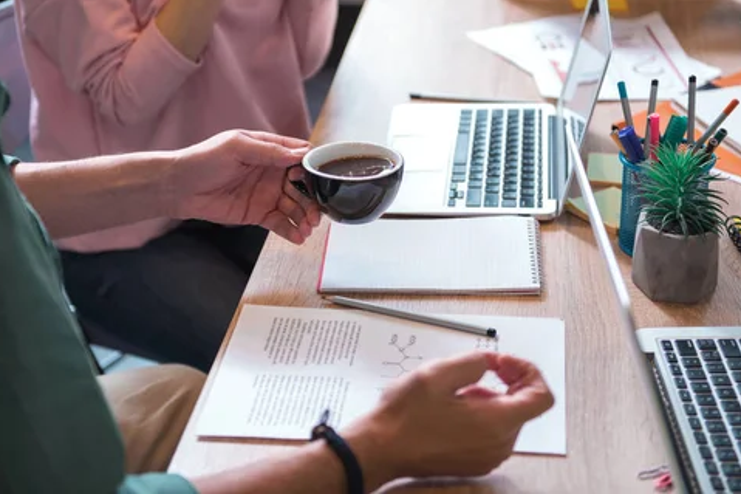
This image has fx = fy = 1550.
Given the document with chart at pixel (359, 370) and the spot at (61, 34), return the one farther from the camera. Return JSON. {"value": "spot at (61, 34)"}
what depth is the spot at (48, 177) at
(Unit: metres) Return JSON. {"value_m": 1.54}
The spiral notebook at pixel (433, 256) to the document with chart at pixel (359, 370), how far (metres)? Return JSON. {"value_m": 0.18}
